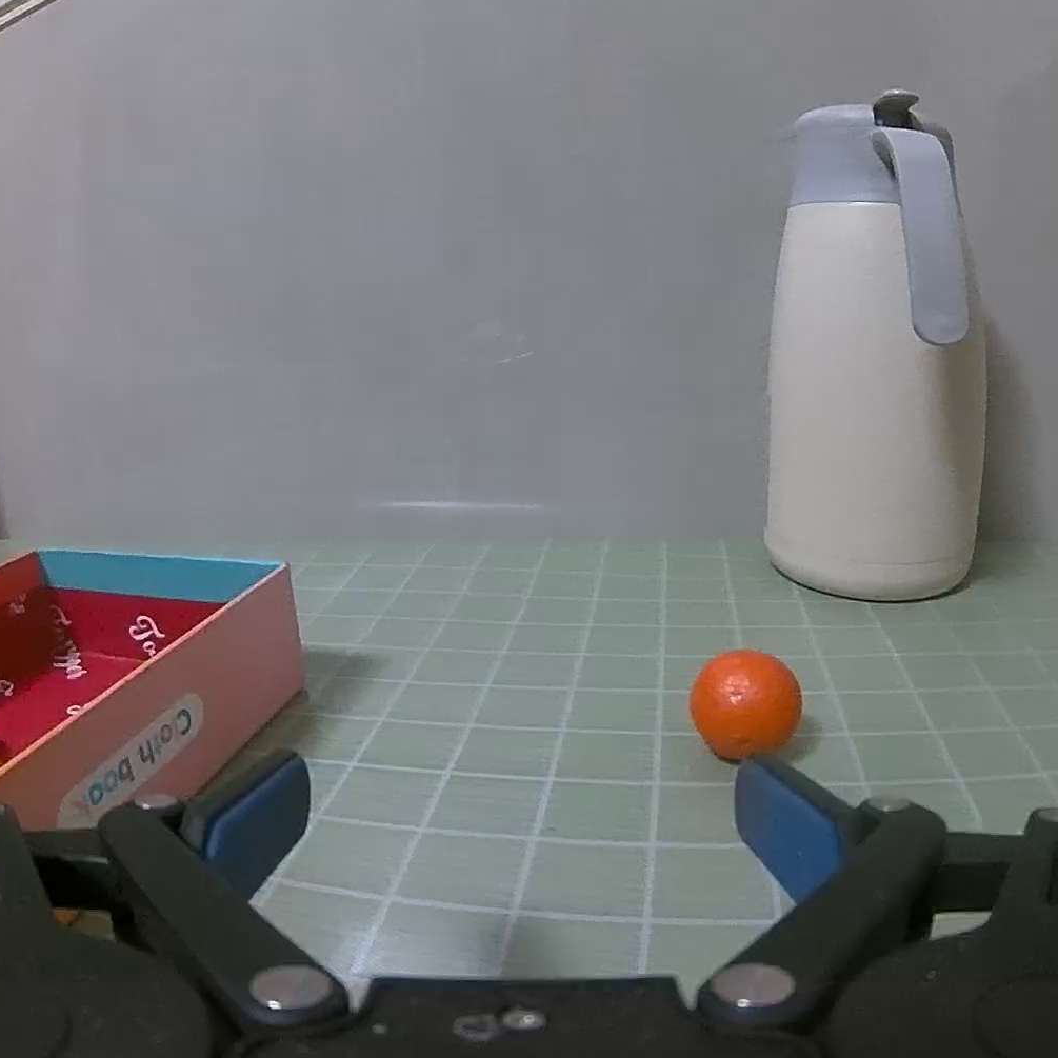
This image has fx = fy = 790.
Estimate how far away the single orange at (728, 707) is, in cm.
28.9
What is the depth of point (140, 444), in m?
0.63
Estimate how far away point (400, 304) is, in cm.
55.0
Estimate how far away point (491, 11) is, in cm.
46.3
